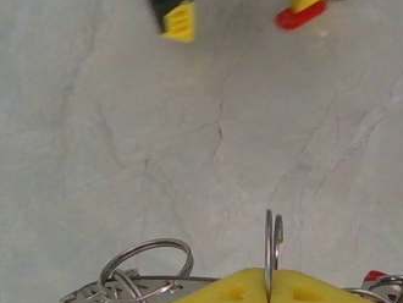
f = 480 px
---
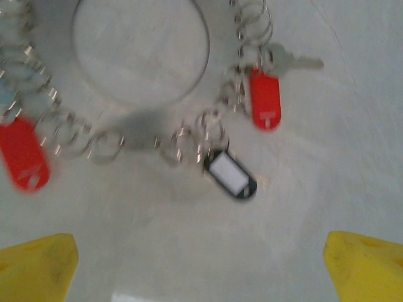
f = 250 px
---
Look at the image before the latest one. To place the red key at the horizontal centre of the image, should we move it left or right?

Left.

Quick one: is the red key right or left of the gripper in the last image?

Left.

